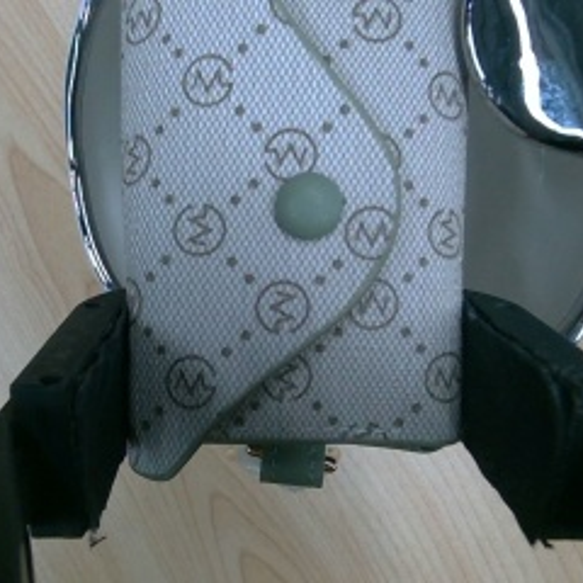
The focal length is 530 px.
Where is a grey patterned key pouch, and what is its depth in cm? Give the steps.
Pixel: (295, 100)
Edges: (127, 239), (462, 239)
Apparent span = 462 − 127 = 335 px
Real span ≈ 5.4 cm
Depth = focal length × real span / apparent span = 530 × 5.4 / 335 = 8.5 cm
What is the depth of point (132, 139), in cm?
8.5
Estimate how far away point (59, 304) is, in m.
0.203
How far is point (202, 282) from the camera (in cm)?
8.5
